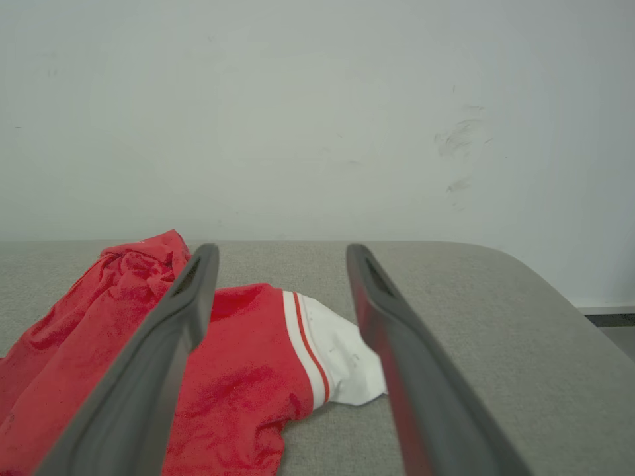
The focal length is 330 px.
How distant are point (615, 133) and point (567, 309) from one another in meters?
0.461

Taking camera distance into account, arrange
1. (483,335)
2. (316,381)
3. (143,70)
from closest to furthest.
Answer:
1. (316,381)
2. (483,335)
3. (143,70)

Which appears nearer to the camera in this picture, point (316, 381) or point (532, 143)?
point (316, 381)

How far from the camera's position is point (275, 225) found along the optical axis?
0.680 m

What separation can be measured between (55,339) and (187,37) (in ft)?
1.640

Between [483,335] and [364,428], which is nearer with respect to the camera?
[364,428]

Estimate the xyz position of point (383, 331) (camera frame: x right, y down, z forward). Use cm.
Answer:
(1.6, 2.3, 8.1)

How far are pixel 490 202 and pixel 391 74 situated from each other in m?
0.323

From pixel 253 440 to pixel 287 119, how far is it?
1.690ft

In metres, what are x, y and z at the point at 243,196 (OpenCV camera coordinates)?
(-0.152, -0.085, 0.647)

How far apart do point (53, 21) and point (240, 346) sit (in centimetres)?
64.8

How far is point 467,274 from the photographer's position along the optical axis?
16.58 inches

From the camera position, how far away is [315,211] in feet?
2.193

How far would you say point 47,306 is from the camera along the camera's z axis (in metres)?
0.314

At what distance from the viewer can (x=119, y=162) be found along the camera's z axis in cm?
59.9

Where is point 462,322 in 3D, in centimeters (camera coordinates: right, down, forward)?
(14.2, 8.4, 33.7)

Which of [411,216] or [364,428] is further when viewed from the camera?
[411,216]

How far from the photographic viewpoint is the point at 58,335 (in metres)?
0.265

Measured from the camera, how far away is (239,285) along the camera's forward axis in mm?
366

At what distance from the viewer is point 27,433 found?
0.561 feet

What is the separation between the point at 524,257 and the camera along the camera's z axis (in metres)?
0.745

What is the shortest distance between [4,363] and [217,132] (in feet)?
1.548

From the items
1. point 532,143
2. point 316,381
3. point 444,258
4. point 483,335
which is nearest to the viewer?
point 316,381
